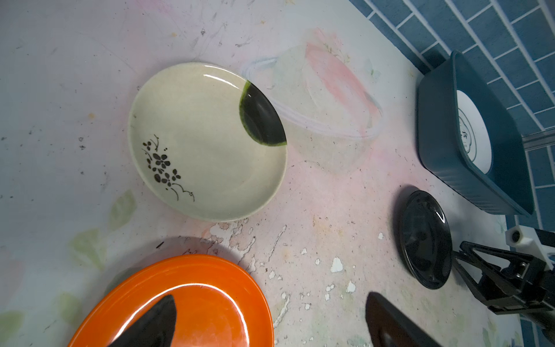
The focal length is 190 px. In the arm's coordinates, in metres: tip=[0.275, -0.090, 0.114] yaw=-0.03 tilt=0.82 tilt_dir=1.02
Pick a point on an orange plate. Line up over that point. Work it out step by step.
Orange plate: at (204, 300)
Going straight down, the gripper lands at: (219, 272)
Gap right in the picture ≈ -0.010 m
Gap up in the picture ≈ -0.021 m
Picture right, in the arm's axes = (cos(yaw), sin(yaw)) = (cos(-0.03), sin(-0.03)) = (1.000, -0.030)
Picture up, in the arm's axes = (-sin(yaw), cos(yaw)) = (0.030, 1.000)
Move = gap right · picture right + gap up · picture up = -0.010 · (1.000, -0.030) + (-0.021) · (0.030, 1.000) = (-0.011, -0.021) m
Goal = tip + move = (0.275, -0.090) + (-0.011, -0.021) = (0.264, -0.111) m
Length of the move = √((-0.011)² + (-0.021)²) = 0.024 m
Lined up before the move (within 0.02 m)? 0.024 ≥ 0.02, so no
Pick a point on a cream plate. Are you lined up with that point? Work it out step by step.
Cream plate: at (204, 141)
Going straight down, the gripper lands at: (219, 272)
Gap right in the picture ≈ -0.019 m
Gap up in the picture ≈ 0.119 m
Picture right, in the arm's axes = (cos(yaw), sin(yaw)) = (cos(-0.03), sin(-0.03)) = (1.000, -0.030)
Picture up, in the arm's axes = (-sin(yaw), cos(yaw)) = (0.030, 1.000)
Move = gap right · picture right + gap up · picture up = -0.019 · (1.000, -0.030) + 0.119 · (0.030, 1.000) = (-0.015, 0.120) m
Goal = tip + move = (0.275, -0.090) + (-0.015, 0.120) = (0.260, 0.030) m
Length of the move = √((-0.015)² + 0.120²) = 0.121 m
Lined up (within 0.02 m)? 0.121 ≥ 0.02, so no
